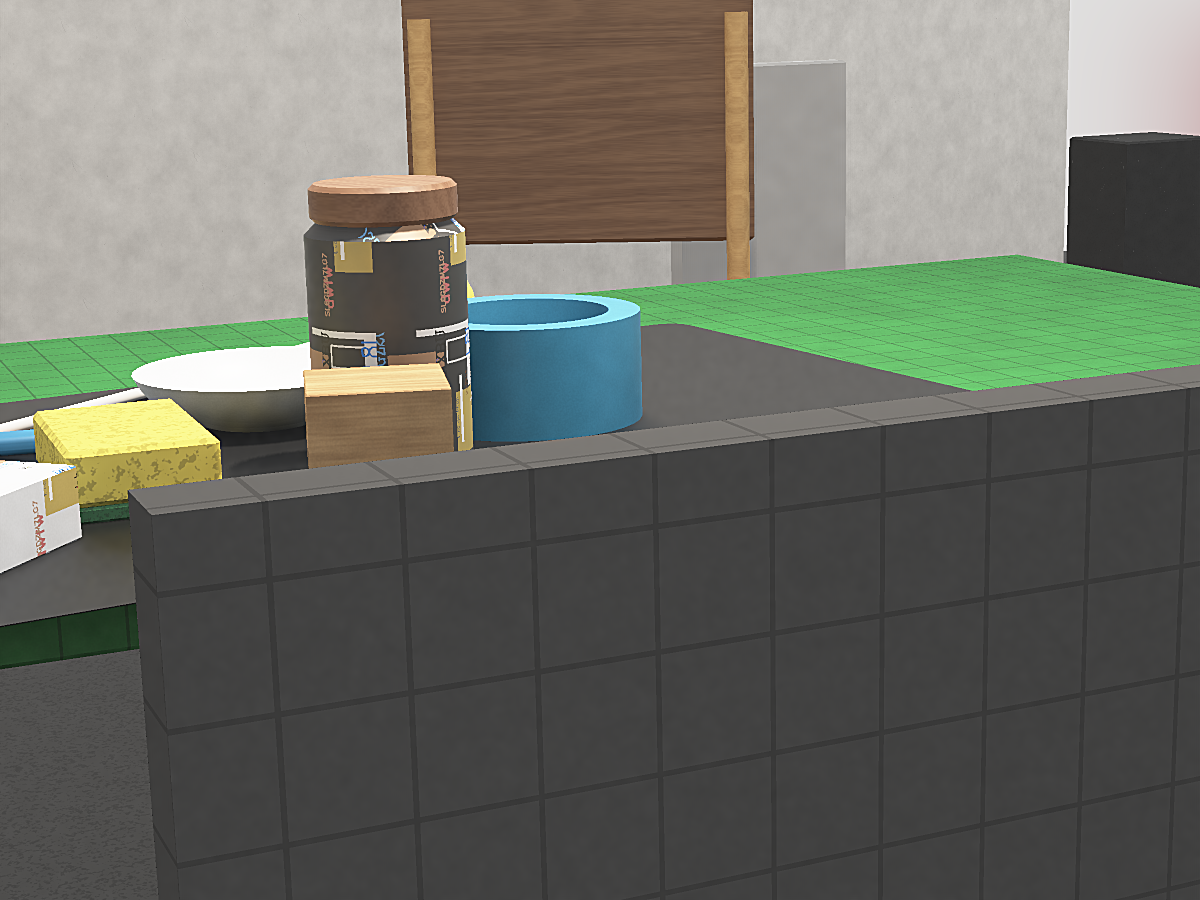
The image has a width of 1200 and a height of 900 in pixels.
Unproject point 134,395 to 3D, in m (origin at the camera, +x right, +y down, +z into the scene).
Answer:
(-0.222, -0.026, 0.988)

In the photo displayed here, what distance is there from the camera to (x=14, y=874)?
6.802ft

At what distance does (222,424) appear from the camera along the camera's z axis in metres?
0.90

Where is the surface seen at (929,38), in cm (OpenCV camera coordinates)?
(87.9, -109.8, 552.1)

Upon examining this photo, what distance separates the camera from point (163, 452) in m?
0.77

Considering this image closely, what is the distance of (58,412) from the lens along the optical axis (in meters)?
0.83

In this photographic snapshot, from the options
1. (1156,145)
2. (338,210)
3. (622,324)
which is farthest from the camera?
(1156,145)

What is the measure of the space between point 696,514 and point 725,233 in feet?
7.06

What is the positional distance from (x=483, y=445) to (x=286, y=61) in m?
3.49

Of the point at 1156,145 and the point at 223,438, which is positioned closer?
the point at 223,438

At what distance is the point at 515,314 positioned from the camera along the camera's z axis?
96.1 cm

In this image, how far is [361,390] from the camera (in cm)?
73.3

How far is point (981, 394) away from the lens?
0.42 meters

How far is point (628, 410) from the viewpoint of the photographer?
0.91 m

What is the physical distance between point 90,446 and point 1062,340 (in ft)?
1.80

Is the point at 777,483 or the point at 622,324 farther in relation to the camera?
the point at 622,324

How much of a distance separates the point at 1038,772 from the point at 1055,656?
2.5 cm
